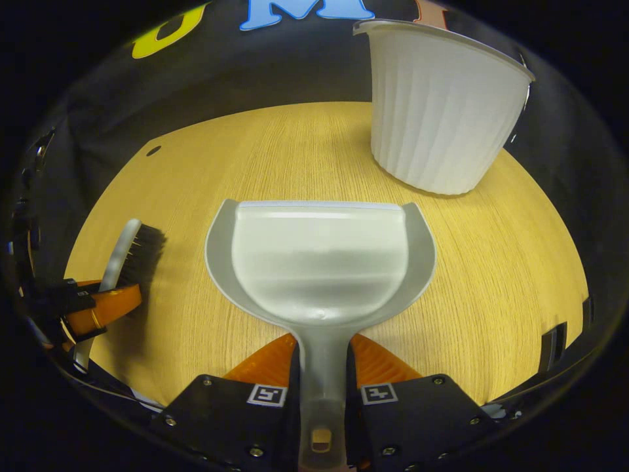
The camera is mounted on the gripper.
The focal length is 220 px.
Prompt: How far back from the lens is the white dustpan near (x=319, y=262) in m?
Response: 0.175 meters

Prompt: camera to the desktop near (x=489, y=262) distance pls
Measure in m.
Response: 0.165 meters

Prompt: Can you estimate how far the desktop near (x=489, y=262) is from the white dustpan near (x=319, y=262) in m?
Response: 0.184 meters

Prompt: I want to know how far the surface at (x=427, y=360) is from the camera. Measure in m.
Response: 0.124 meters

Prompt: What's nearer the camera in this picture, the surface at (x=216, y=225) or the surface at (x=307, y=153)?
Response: The surface at (x=216, y=225)

